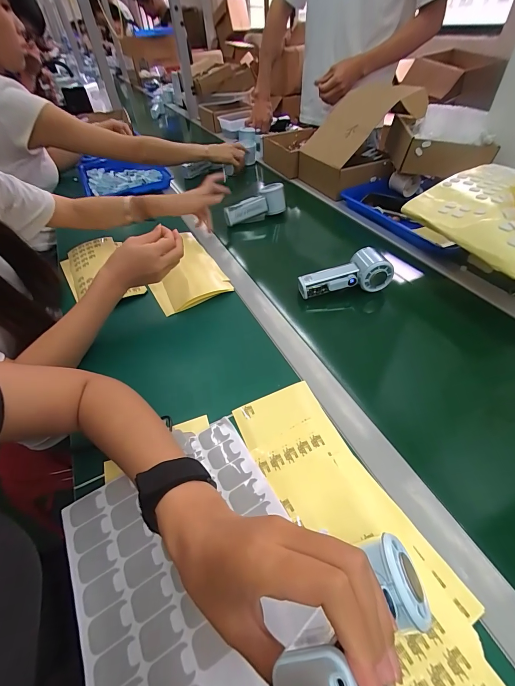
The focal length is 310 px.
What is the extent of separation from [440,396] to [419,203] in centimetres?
68.3

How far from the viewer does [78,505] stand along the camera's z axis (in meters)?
0.327

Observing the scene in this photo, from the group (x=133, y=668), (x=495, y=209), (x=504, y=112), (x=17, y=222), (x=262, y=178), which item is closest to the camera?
(x=133, y=668)

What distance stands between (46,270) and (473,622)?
726 mm

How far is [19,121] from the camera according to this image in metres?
0.658

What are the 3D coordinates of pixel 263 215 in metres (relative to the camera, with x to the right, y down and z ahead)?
(0.015, -0.307, 0.745)

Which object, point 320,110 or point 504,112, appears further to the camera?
point 320,110

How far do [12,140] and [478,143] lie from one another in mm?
1029

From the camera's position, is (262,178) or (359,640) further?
(262,178)

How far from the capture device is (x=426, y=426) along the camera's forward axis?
1049mm

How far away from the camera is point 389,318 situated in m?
0.956

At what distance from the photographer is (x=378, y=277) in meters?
0.517

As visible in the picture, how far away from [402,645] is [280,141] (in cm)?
108.7

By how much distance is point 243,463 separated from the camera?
13.46 inches

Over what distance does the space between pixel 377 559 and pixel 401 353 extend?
2.857 feet

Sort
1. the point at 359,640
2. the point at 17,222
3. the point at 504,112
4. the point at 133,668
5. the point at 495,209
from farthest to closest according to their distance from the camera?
the point at 504,112 > the point at 17,222 > the point at 495,209 > the point at 133,668 > the point at 359,640

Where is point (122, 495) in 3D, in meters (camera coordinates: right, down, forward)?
(-0.144, 0.163, 0.330)

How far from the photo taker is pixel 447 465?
1.040m

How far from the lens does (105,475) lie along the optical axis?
0.353 m

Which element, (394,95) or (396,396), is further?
(396,396)

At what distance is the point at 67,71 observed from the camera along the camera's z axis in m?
2.029

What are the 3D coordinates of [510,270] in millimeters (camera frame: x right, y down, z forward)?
(346, -99, 423)

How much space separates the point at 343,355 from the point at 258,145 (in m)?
0.795
